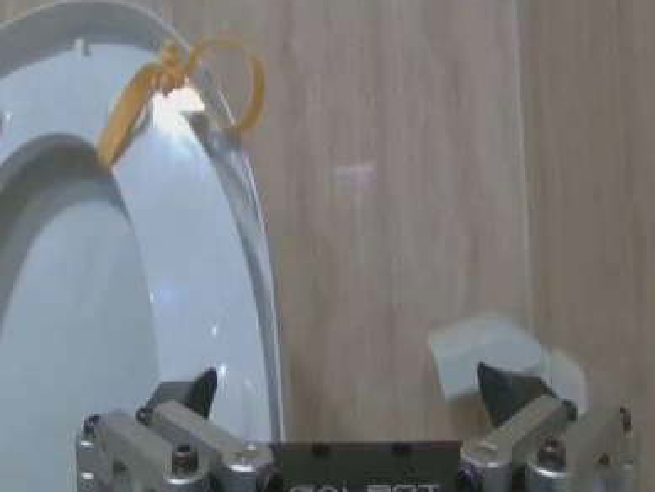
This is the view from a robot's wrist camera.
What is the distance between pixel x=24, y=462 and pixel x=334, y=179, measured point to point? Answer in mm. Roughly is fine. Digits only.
420

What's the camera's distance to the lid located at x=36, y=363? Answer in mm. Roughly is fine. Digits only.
451

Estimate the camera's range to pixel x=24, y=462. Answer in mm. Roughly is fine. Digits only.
444

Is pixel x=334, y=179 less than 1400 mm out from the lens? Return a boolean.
true

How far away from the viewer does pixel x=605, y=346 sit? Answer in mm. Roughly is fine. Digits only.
518

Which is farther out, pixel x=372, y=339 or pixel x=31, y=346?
pixel x=372, y=339

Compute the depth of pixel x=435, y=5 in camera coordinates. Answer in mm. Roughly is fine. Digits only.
708

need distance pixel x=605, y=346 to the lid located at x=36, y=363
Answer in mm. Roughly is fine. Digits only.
505

